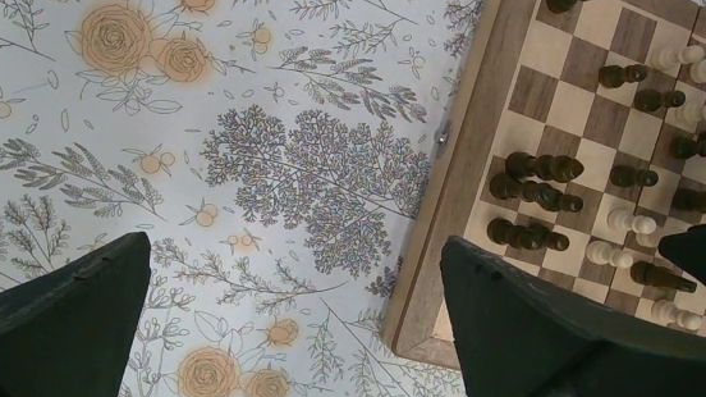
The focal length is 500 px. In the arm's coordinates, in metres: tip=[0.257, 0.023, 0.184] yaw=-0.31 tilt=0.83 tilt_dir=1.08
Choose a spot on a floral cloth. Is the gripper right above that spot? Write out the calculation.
Floral cloth: at (201, 58)
Where the gripper would land: (241, 193)
Gap right in the image ≈ -0.026 m
Gap up in the image ≈ 0.084 m
Image right, in the arm's axes = (cos(yaw), sin(yaw)) = (cos(-0.31), sin(-0.31)) = (0.952, -0.305)
Image up, in the arm's axes = (-sin(yaw), cos(yaw)) = (0.305, 0.952)
Move = gap right × image right + gap up × image up = -0.026 × (0.952, -0.305) + 0.084 × (0.305, 0.952) = (0.001, 0.088) m
Target = tip + move = (0.257, 0.023) + (0.001, 0.088) = (0.258, 0.111) m
Distance to move = √(0.001² + 0.088²) = 0.088 m
Lined up (within 0.02 m)? 0.088 ≥ 0.02, so no
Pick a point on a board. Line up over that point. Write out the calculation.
Board: at (531, 96)
Where the gripper would land: (241, 193)
Gap right in the image ≈ 0.186 m
Gap up in the image ≈ 0.065 m
Image right, in the arm's axes = (cos(yaw), sin(yaw)) = (cos(-0.31), sin(-0.31)) = (0.952, -0.305)
Image up, in the arm's axes = (-sin(yaw), cos(yaw)) = (0.305, 0.952)
Move = gap right × image right + gap up × image up = 0.186 × (0.952, -0.305) + 0.065 × (0.305, 0.952) = (0.197, 0.005) m
Target = tip + move = (0.257, 0.023) + (0.197, 0.005) = (0.454, 0.028) m
Distance to move = √(0.197² + 0.005²) = 0.197 m
Already lined up (within 0.02 m)? 0.197 ≥ 0.02, so no
